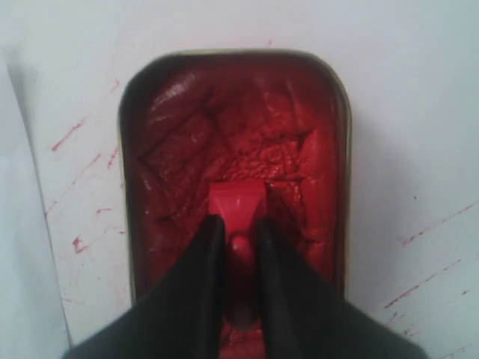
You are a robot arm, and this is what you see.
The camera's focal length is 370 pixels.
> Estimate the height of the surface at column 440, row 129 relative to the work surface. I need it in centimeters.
0.0
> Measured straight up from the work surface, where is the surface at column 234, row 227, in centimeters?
3.5
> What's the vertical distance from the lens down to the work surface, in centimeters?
14.6
